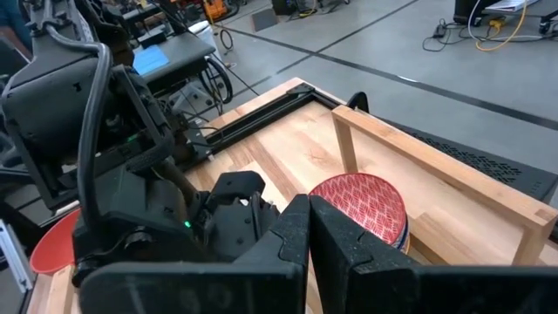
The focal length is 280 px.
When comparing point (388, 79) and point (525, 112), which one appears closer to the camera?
point (525, 112)

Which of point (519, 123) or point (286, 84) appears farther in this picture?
point (519, 123)

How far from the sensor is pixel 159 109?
0.190m

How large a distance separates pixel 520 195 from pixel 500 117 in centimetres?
215.0

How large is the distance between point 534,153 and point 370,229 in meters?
1.902

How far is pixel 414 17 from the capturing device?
11.868ft

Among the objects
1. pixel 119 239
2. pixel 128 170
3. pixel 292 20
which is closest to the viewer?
pixel 119 239

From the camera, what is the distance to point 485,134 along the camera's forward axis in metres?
1.830

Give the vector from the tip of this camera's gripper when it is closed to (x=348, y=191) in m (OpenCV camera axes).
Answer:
(0.070, 0.021, 0.242)

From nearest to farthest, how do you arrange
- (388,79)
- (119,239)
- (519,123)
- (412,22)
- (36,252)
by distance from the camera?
(119,239), (36,252), (519,123), (388,79), (412,22)

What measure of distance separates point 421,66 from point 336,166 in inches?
102.20

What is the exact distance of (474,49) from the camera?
104.09 inches

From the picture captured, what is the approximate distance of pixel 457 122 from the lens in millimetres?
1985

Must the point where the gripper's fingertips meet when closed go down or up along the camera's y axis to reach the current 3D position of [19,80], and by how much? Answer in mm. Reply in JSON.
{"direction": "up", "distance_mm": 68}

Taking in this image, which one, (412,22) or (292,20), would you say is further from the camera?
(292,20)

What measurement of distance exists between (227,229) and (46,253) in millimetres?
506

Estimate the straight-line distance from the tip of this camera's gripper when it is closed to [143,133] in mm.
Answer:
135

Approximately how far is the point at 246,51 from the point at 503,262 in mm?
4697

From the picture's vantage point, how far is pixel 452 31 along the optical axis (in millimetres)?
3046

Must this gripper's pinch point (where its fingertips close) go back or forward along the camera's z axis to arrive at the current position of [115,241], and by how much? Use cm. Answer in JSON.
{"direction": "forward", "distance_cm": 4.0}

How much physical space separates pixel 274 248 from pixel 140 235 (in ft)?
0.369

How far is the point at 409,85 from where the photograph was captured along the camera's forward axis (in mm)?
2499

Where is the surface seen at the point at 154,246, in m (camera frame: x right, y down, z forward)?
(-0.069, 0.047, 0.151)

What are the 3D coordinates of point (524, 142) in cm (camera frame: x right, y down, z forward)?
(146.3, -10.2, 169.5)

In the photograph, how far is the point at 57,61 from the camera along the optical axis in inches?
7.48

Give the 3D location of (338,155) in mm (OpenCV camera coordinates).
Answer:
(116, -8, 589)

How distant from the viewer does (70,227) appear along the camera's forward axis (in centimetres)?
58.8
